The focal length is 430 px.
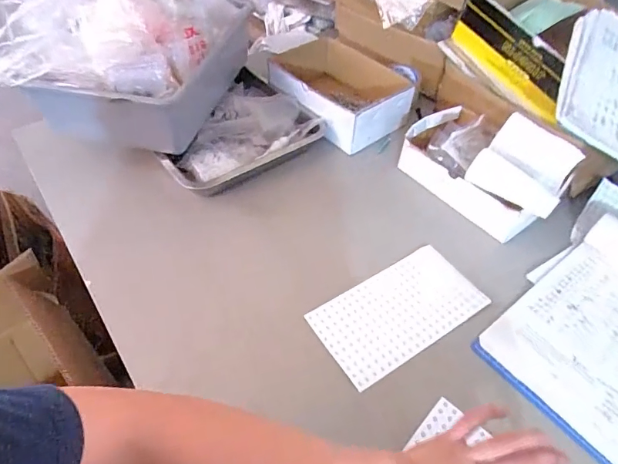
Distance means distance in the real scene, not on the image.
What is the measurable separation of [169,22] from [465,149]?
1.762ft

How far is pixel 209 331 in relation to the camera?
0.833 metres

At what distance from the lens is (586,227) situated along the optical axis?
67.9cm

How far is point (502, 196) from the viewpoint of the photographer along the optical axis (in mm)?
648

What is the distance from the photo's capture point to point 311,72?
1003 millimetres

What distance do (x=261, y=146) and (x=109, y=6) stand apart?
0.311 m

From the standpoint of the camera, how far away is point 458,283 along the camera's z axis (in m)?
0.625

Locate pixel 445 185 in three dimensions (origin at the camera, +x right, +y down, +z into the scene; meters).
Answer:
(0.219, -0.075, 0.697)

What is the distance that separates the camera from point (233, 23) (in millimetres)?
783

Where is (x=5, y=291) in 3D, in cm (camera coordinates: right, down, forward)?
(-44.9, 8.8, 63.9)

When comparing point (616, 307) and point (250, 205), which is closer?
point (616, 307)

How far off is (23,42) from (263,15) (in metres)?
0.716

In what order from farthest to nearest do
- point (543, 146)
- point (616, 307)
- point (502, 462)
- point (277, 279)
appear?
point (277, 279) → point (543, 146) → point (616, 307) → point (502, 462)

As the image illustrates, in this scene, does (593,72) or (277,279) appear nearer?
(593,72)

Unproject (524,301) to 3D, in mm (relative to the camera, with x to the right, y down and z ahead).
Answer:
(300, 97, 604)

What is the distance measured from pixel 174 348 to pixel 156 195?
0.979ft

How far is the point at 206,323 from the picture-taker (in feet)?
2.719

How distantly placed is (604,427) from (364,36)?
0.831 m

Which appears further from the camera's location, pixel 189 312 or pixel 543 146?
pixel 189 312

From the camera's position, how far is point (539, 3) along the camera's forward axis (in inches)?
32.19

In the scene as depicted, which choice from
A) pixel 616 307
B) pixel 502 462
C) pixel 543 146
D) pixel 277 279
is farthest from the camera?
pixel 277 279

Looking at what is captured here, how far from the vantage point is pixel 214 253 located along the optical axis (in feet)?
2.560

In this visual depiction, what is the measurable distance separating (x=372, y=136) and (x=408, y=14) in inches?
9.98
